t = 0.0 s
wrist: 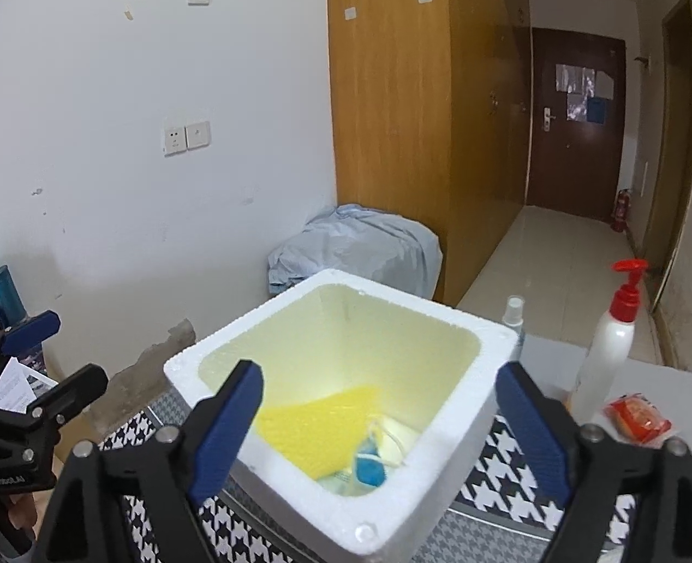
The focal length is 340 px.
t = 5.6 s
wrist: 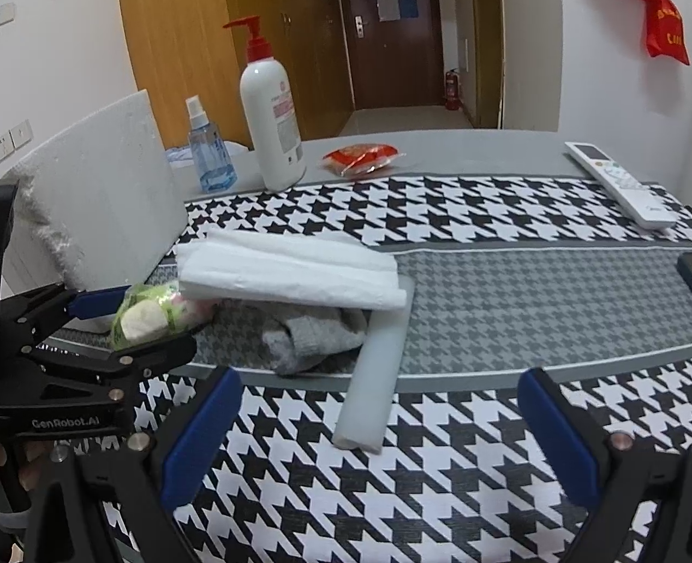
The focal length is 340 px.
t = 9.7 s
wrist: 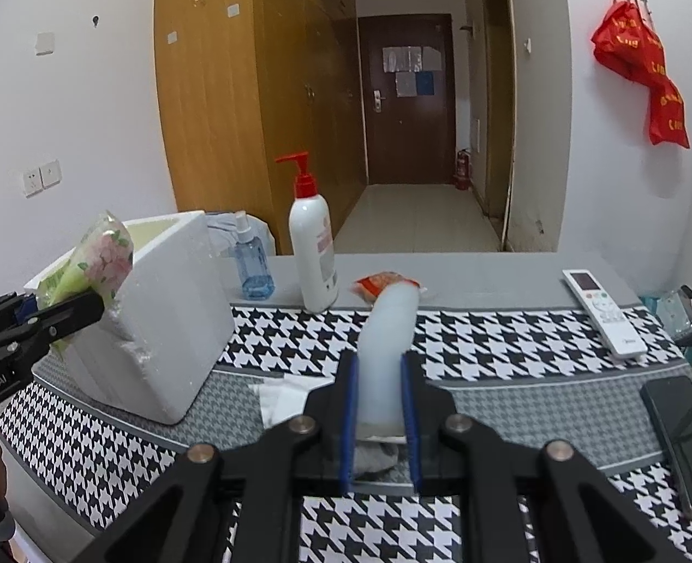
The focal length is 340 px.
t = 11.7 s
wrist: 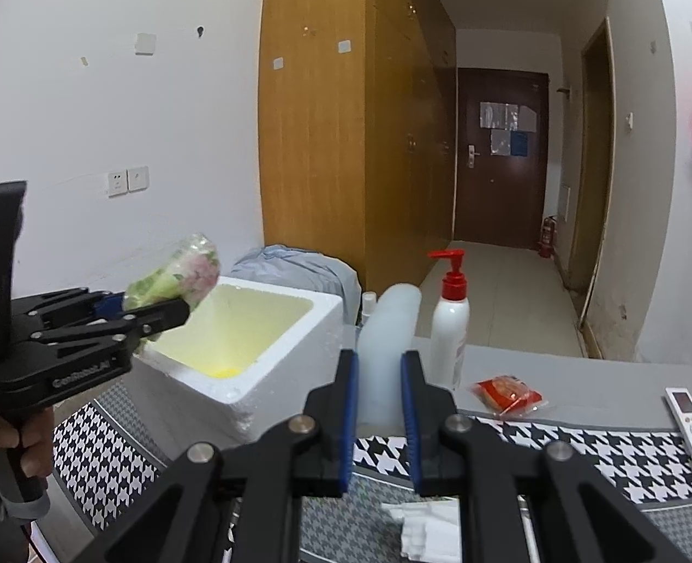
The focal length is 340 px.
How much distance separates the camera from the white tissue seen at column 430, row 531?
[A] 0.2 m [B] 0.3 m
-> A
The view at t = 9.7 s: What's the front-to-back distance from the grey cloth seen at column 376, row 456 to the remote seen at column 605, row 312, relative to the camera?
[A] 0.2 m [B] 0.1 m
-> B
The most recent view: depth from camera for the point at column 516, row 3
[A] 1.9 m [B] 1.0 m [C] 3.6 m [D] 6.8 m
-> A
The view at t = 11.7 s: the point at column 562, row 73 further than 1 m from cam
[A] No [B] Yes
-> B
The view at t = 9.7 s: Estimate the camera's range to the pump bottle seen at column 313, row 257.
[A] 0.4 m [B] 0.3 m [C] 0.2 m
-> A
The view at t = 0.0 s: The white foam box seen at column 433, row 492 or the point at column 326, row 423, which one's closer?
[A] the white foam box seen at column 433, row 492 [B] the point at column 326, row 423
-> A
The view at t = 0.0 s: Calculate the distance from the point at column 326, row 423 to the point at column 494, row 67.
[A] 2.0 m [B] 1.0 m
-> A
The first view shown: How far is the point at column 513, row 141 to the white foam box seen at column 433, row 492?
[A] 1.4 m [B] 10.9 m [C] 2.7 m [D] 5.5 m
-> C
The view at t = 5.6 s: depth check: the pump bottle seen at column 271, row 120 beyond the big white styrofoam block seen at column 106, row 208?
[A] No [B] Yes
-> B
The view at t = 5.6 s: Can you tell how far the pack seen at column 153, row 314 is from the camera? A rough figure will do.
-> 0.2 m
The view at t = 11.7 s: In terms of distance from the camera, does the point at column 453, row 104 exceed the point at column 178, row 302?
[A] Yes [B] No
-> A
